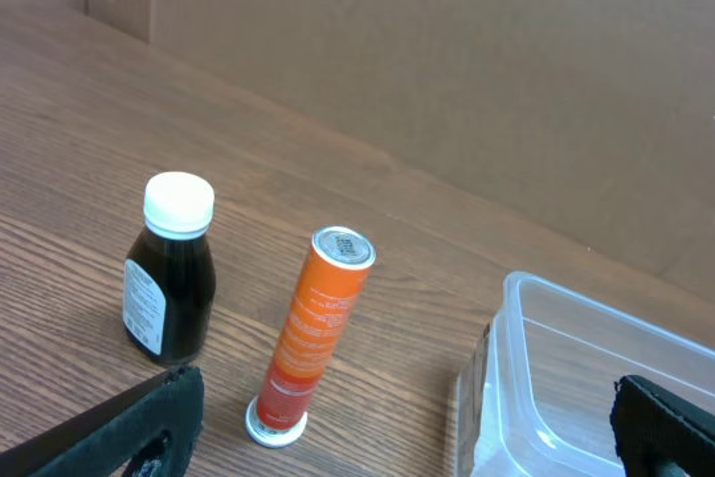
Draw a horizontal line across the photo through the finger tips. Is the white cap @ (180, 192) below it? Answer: No
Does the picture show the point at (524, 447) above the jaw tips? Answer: No
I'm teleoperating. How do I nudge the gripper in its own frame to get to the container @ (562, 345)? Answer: 4.2 inches to the right; 4.9 inches down; 6.4 inches forward
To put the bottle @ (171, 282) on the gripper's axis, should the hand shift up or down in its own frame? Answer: Down
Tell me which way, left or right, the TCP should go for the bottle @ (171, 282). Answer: Left
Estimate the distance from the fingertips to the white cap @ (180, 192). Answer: Around 6.4 inches
